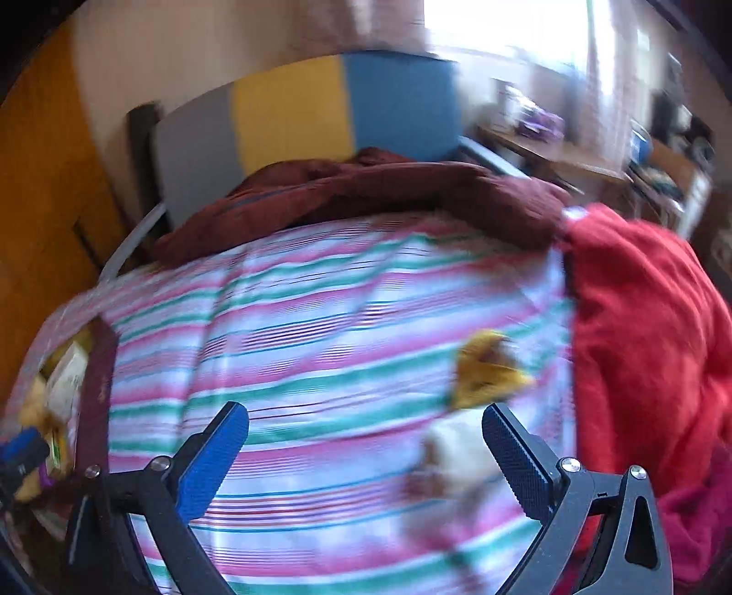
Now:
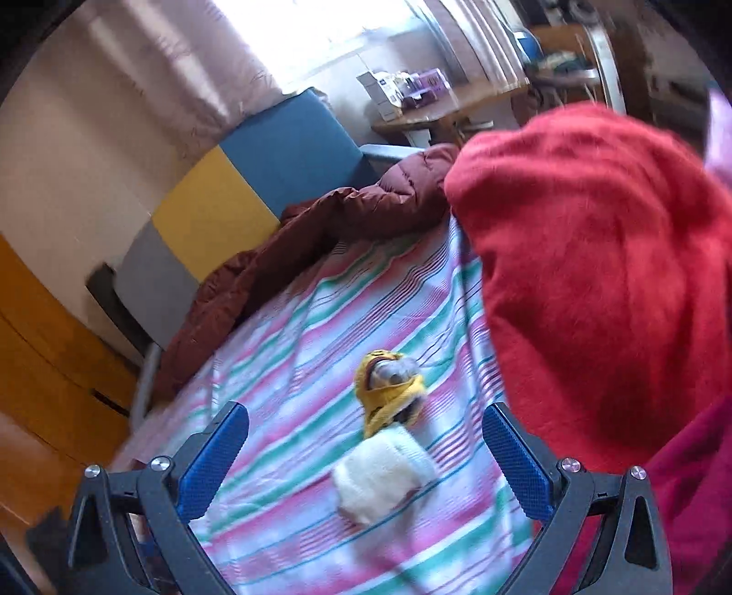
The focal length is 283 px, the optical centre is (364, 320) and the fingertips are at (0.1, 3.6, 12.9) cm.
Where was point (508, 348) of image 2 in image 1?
[593, 383]
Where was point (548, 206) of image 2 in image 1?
[650, 299]
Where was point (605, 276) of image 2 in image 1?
[668, 370]
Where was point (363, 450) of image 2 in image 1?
[470, 418]
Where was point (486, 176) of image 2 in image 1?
[613, 246]
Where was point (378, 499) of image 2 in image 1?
[484, 475]
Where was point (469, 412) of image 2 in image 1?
[545, 418]
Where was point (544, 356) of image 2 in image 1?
[612, 401]
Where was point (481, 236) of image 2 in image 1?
[592, 287]
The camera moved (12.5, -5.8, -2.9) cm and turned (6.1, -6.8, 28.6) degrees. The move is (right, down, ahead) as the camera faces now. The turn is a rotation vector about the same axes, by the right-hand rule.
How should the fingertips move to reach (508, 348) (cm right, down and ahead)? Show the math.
Match in image 1: (593, 383)
Lens distortion: too large to triangulate
Estimated depth ≈ 19.3 cm
Right of the camera ≈ 10.9 cm
Down from the camera ≈ 2.1 cm
Offset = (right, down, depth) − fingertips = (10.9, 2.1, 19.3) − (0.1, 3.6, 12.9) = (10.8, -1.5, 6.4) cm
Between the fingers? no
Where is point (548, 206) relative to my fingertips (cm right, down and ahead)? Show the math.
Match in image 1: (650, 299)
Lens distortion: too large to triangulate
Estimated depth ≈ 18.1 cm
Right of the camera ≈ 15.1 cm
Down from the camera ≈ -9.4 cm
Offset = (right, down, depth) − fingertips = (15.1, -9.4, 18.1) − (0.1, 3.6, 12.9) = (15.0, -13.0, 5.2) cm
Between the fingers? no
